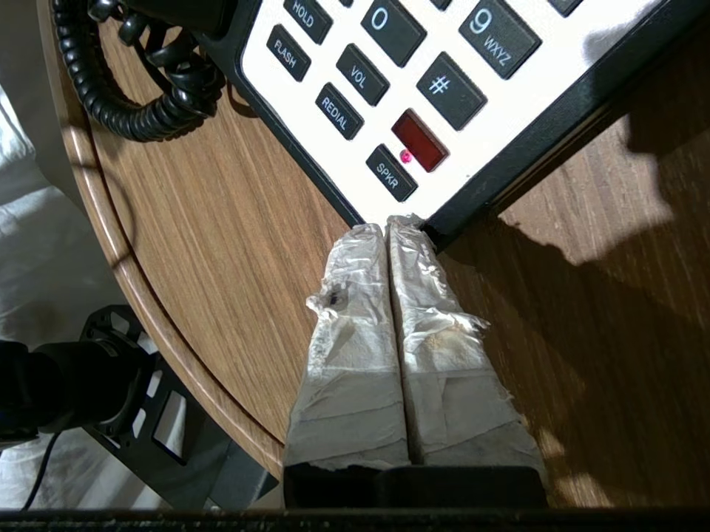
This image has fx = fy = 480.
Pixel (144,335) lies at roughly 525 millimeters from the camera.
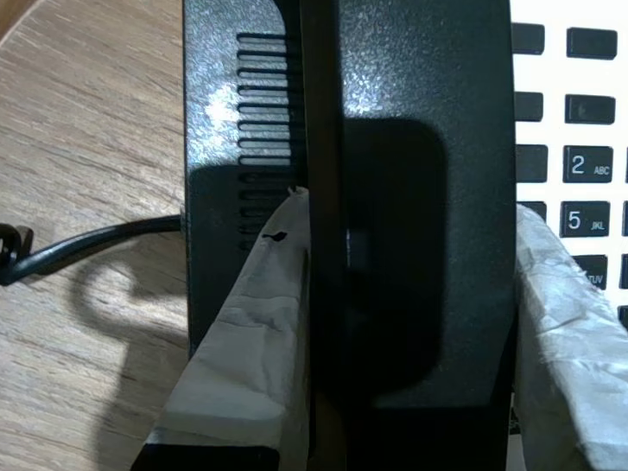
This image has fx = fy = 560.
The phone handset at (403,96) lies at roughly 87 millimeters from the camera.
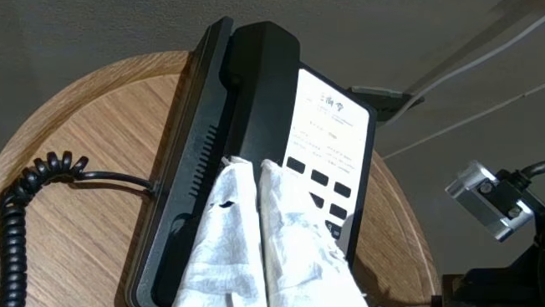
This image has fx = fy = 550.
Pixel (491,40) lies at roughly 763 millimeters from the camera.
